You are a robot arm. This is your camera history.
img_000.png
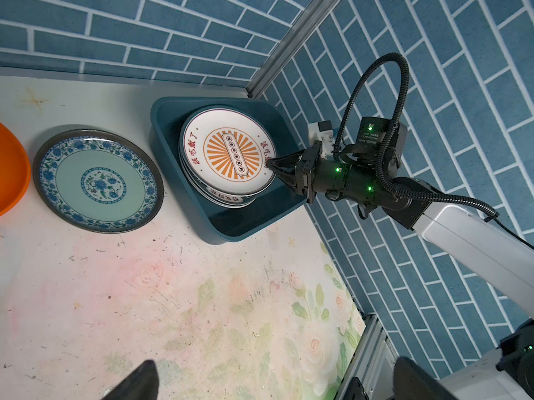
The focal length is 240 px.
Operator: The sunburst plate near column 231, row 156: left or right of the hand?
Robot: left
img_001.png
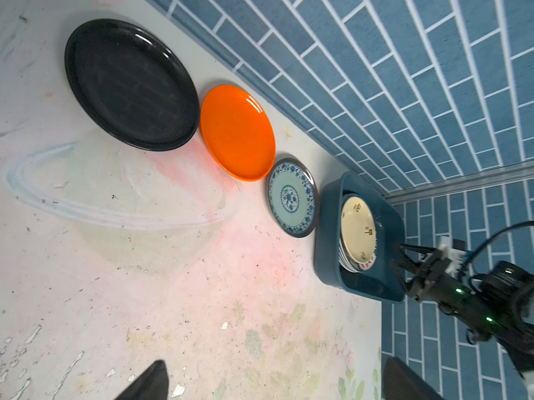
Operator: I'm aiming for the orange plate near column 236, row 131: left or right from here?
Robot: left
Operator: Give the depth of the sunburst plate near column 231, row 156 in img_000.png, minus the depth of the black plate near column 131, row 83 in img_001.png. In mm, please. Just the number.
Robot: 162
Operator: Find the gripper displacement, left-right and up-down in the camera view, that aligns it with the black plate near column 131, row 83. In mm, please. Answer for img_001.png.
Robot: 177 to the left, 108 up
